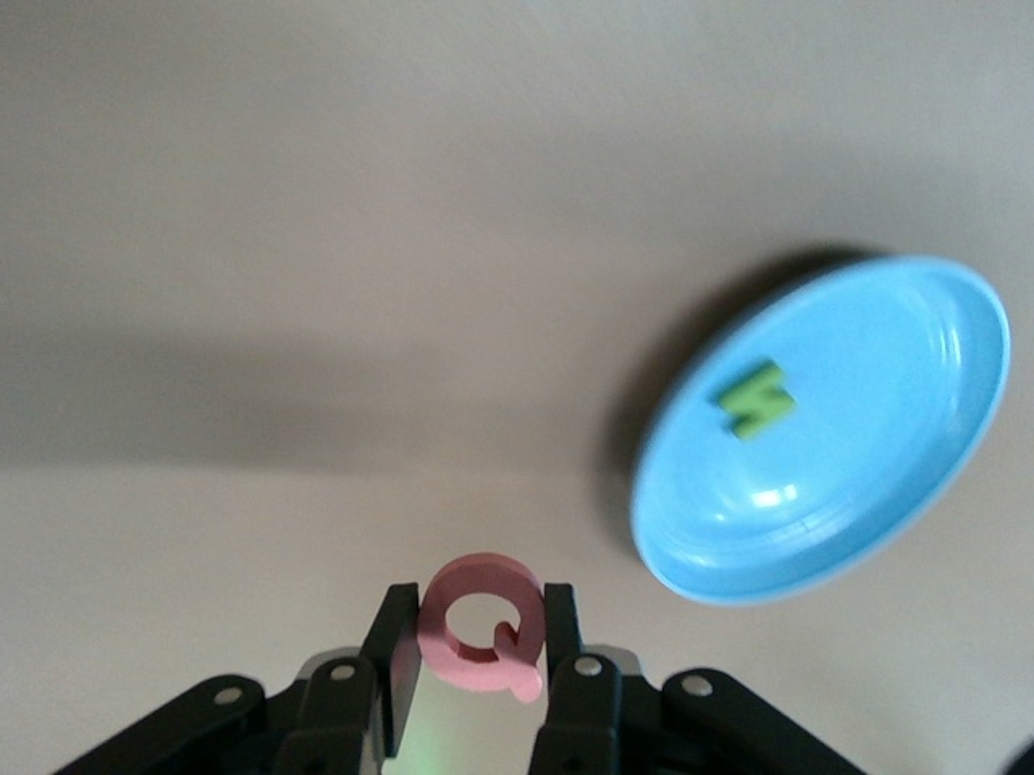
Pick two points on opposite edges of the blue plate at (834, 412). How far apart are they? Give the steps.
Actual span ≈ 19.3 cm
Opposite edges: (644, 559), (996, 296)
Span in the image = √((996 - 644)² + (559 - 296)²) = 439 px
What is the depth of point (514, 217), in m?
0.210
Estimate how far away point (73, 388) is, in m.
0.198
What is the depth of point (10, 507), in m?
0.213
